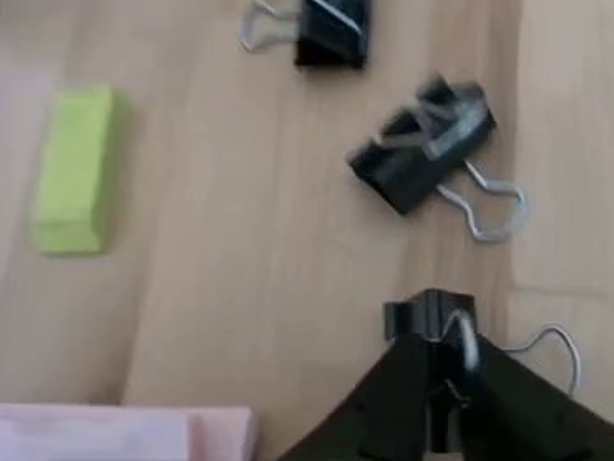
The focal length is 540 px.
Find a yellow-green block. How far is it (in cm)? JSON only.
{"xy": [73, 171], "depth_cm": 14.7}
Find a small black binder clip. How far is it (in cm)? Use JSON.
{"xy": [422, 314], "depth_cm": 11.8}
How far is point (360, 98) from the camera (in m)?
0.144
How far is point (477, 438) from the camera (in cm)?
8.2
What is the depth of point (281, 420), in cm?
12.7
